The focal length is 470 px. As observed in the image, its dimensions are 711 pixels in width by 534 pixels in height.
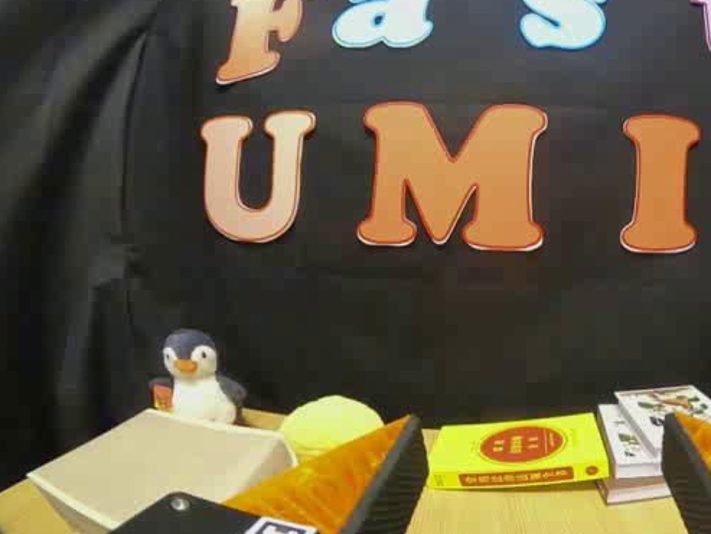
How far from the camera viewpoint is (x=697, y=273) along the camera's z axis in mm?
739

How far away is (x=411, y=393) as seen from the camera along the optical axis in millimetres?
951

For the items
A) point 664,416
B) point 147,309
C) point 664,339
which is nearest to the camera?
point 664,416

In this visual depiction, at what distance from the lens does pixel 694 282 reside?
742 mm

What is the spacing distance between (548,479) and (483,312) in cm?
40.6

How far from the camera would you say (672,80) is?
0.721m

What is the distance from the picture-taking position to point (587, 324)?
821 millimetres

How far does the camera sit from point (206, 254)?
111.6 centimetres

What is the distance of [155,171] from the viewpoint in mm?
1168

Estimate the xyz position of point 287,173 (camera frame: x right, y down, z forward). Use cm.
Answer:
(-15.6, -22.2, 101.3)

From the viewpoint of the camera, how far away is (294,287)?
3.373ft

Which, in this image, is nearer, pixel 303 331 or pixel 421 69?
pixel 421 69

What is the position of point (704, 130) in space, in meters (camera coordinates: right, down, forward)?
(0.669, -0.313, 0.709)

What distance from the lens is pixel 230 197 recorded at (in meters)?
1.074

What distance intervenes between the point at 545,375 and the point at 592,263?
0.273 meters

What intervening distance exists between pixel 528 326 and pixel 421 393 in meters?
0.273

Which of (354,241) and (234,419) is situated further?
(354,241)

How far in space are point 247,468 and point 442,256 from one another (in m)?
0.583

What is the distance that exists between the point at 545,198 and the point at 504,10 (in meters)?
0.480

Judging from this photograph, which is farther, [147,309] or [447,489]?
[147,309]

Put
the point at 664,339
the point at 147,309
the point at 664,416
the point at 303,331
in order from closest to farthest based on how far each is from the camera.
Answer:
the point at 664,416
the point at 664,339
the point at 303,331
the point at 147,309

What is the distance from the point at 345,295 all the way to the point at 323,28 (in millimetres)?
686

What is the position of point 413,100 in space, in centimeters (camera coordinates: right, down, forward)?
(10.0, -38.4, 90.6)
